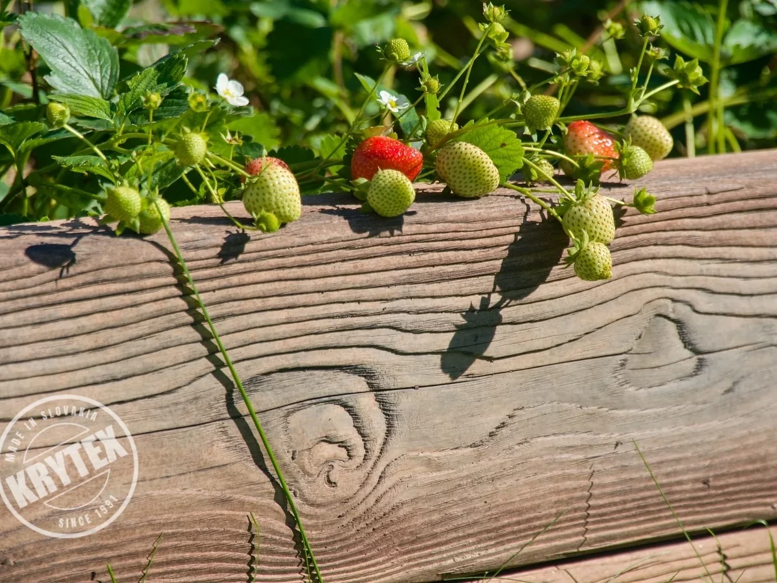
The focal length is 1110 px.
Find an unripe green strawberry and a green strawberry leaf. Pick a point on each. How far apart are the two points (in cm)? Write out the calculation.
Unripe green strawberry: at (273, 194), depth ~ 42.0 cm
Green strawberry leaf: at (72, 54), depth ~ 46.7 cm
Gap in the image plane ~ 11.0 cm
Depth gap = 46.7 - 42.0 = 4.7 cm
Total distance = sqrt(gap in the image plane**2 + depth gap**2) = sqrt(11.0**2 + 4.7**2) = 12.0 cm
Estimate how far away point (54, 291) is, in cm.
39.8
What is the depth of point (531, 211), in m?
0.46
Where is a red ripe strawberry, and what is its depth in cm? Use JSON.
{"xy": [384, 158], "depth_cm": 46.3}
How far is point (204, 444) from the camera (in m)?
0.42
